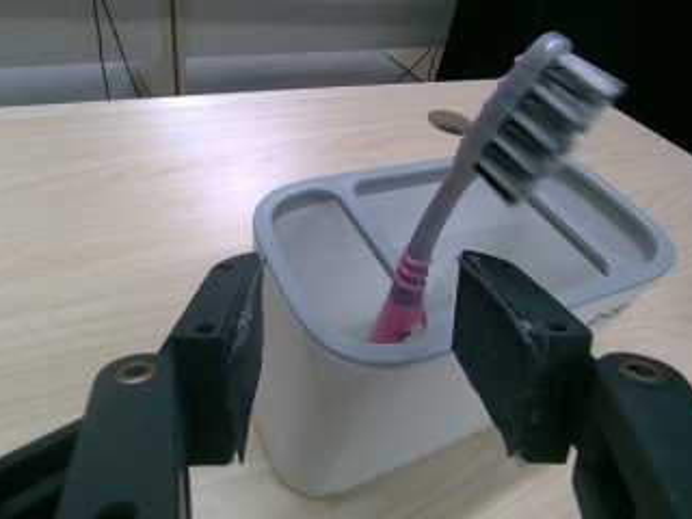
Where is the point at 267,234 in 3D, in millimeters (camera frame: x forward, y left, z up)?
(142, 24, 8)

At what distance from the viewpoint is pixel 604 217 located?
0.650ft

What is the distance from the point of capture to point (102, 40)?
4.070 feet

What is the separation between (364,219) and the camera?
0.16 m

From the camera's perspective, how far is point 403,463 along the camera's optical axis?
0.685ft

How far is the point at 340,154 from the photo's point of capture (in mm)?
394

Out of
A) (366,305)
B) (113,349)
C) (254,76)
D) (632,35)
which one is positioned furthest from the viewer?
(254,76)

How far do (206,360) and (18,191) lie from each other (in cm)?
29.7

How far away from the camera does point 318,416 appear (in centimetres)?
14.7

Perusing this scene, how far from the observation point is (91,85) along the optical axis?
1305 mm

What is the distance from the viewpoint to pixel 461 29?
5.013ft

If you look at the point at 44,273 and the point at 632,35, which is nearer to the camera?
the point at 44,273

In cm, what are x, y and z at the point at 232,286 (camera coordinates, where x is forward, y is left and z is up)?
(8.5, 2.1, -0.5)

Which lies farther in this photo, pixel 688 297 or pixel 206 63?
pixel 206 63

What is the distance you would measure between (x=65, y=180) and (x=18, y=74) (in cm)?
120.0

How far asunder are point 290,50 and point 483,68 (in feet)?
2.10

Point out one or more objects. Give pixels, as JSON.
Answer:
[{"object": "toothbrush", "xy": [463, 184]}]

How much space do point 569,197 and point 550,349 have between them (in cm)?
15.6
